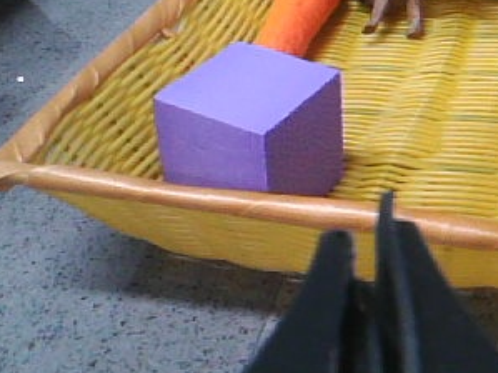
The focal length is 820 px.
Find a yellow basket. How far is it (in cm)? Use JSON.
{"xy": [445, 109], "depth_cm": 44.7}
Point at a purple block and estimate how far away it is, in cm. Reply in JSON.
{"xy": [249, 122], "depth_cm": 33.3}
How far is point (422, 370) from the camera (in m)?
0.077
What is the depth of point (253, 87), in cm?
35.7
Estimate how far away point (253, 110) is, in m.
0.341
